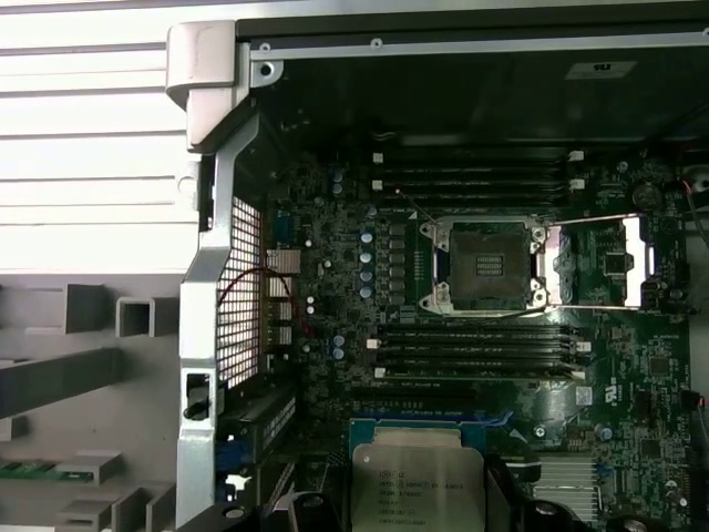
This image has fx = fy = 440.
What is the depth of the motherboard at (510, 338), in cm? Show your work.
Physical size ≈ 30.2 cm
Edge pixels: (269, 338), (687, 338)
Apparent size = 687 − 269 = 418 px
Distance from the camera = focal length × physical size / apparent size = 440 × 30.2 / 418 = 31.8 cm
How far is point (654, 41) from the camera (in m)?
0.180
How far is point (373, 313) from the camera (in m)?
0.329
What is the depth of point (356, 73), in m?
0.210
